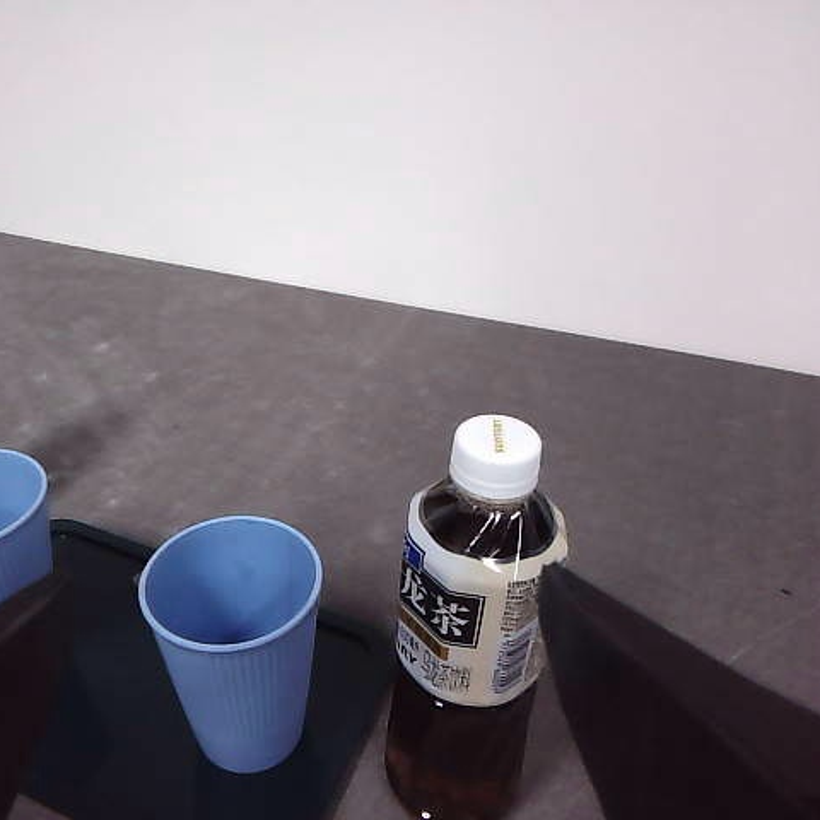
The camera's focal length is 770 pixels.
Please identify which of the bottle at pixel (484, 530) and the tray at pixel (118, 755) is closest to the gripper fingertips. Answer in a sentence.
The bottle, it's closer.
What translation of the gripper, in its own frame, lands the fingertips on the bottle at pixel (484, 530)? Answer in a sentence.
You'd move 2.5 inches to the right, 2.7 inches down and 5.3 inches forward.
